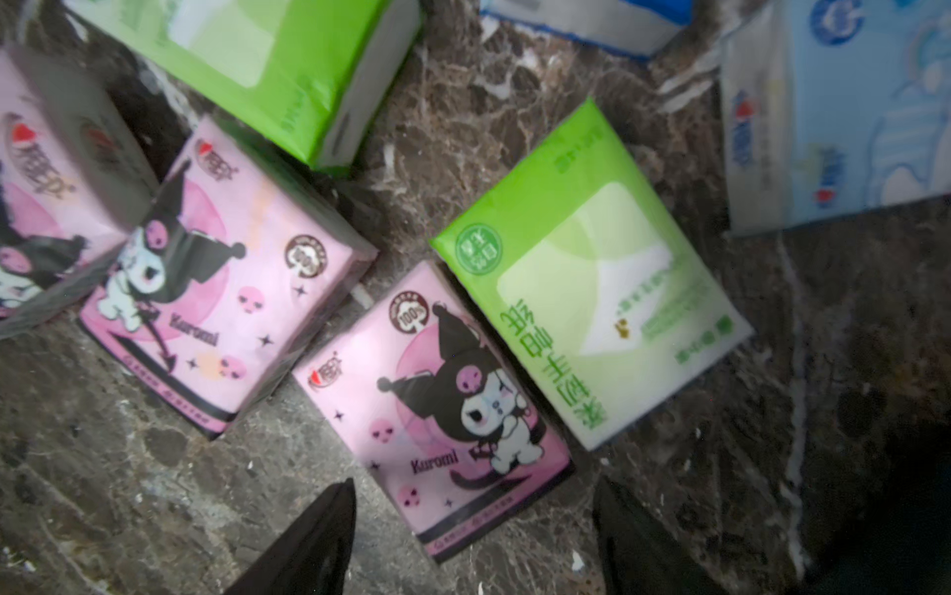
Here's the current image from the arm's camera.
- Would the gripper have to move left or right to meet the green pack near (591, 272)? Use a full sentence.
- To center on the green pack near (591, 272), the arm must translate right.
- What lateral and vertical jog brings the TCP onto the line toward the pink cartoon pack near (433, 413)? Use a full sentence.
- Lining up the fingers on the pink cartoon pack near (433, 413) means moving them 0.011 m to the left and 0.020 m up.
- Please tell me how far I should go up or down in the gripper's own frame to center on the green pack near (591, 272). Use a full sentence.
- To line the gripper up with the green pack near (591, 272) in its own frame, it must move 0.056 m up.
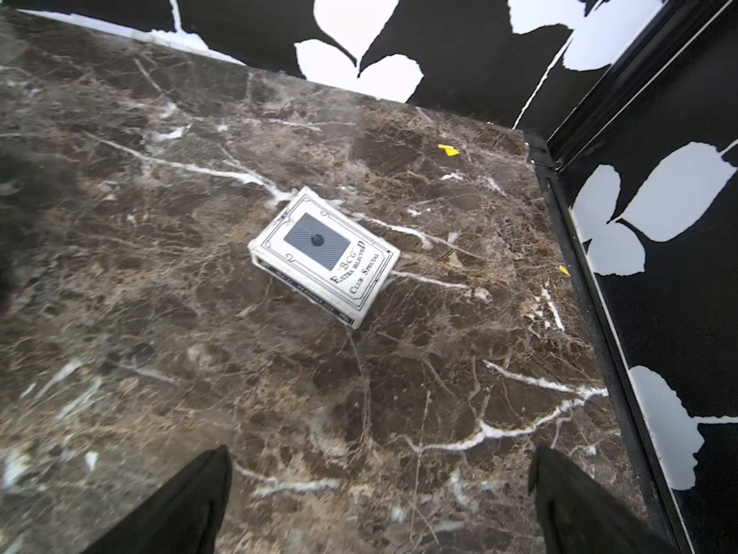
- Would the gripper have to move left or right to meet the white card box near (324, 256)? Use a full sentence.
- To center on the white card box near (324, 256), the arm must translate left.
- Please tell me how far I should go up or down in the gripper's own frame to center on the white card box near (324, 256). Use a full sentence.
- To line the gripper up with the white card box near (324, 256) in its own frame, it must move 0.005 m up.
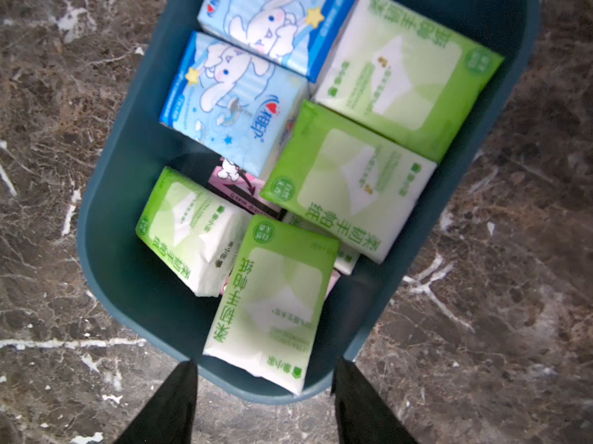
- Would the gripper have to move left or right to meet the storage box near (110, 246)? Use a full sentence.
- To center on the storage box near (110, 246), the arm must translate left.
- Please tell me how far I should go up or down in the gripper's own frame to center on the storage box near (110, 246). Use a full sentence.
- To line the gripper up with the storage box near (110, 246) in its own frame, it must move 0.011 m up.
